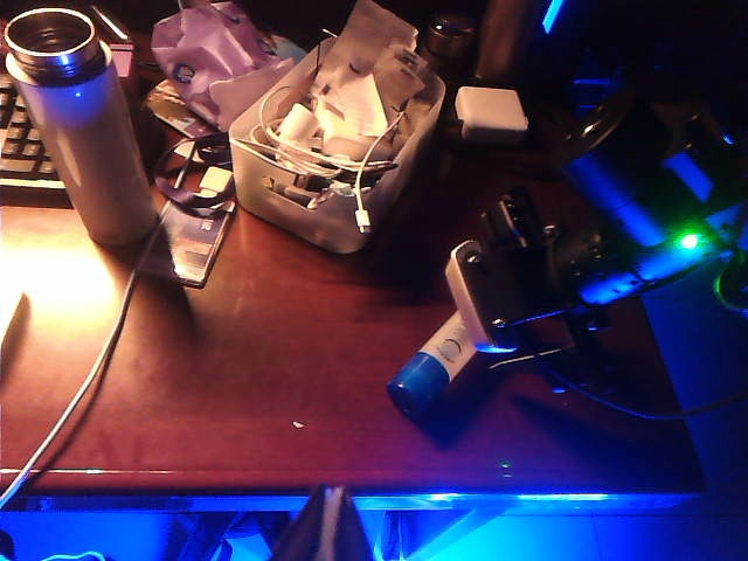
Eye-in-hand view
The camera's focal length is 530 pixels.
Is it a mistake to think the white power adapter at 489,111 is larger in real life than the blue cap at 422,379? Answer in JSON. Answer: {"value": "no"}
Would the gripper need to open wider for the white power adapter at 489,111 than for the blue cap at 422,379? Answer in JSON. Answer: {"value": "yes"}
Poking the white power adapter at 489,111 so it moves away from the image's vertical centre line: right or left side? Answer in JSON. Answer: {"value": "left"}
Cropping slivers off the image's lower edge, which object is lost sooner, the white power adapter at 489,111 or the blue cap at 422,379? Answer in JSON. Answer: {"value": "the blue cap"}
